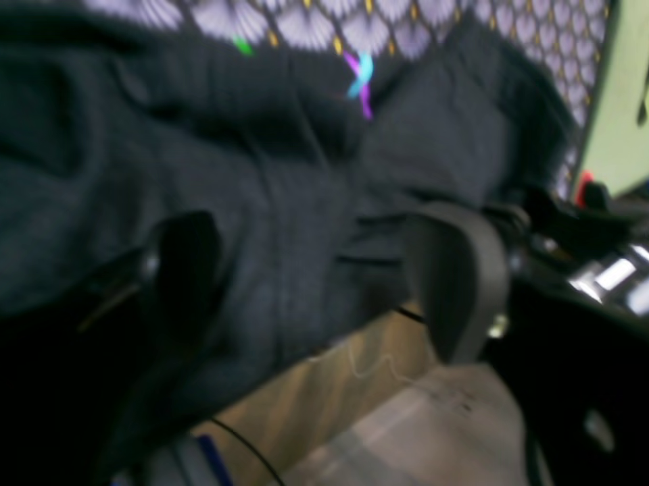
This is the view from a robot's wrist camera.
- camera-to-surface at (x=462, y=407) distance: 152.3 cm
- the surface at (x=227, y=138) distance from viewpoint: 16.0 cm
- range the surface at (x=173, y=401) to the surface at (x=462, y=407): 162.9 cm
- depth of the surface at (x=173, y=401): 16.0 cm
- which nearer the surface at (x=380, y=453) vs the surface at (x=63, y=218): the surface at (x=63, y=218)
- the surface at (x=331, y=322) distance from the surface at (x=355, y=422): 145.0 cm
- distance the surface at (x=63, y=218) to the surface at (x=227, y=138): 6.9 cm
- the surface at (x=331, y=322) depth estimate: 20.2 cm
